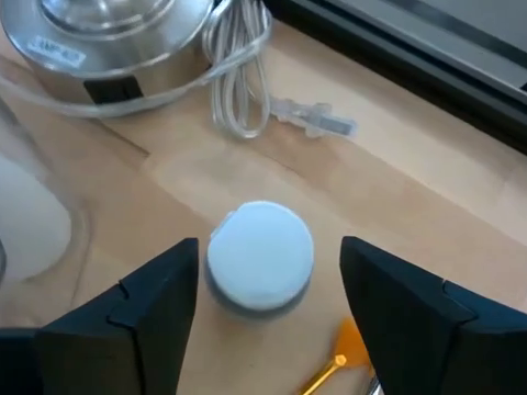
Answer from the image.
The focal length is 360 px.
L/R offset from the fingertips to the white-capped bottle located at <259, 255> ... Left: 0.7 cm.
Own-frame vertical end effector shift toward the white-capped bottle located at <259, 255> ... Up.
